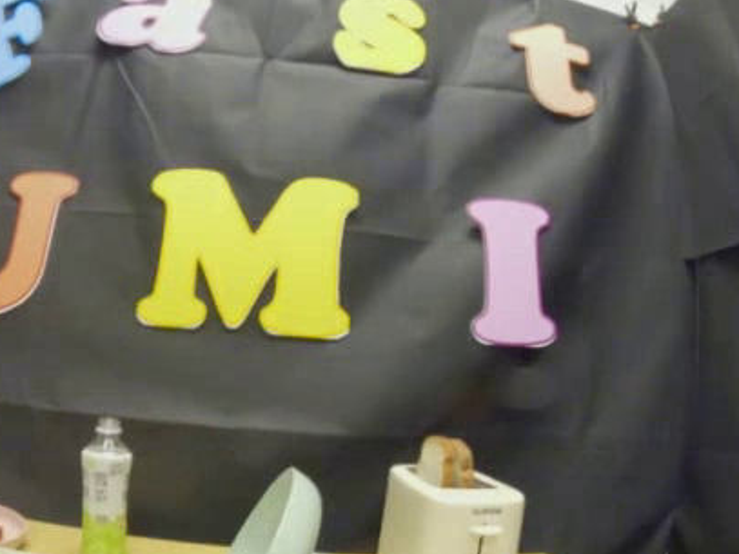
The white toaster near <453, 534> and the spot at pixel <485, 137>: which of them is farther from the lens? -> spot at pixel <485, 137>
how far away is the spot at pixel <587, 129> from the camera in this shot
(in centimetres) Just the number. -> 105.2
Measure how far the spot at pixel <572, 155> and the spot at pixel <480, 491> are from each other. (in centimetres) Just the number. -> 72.7
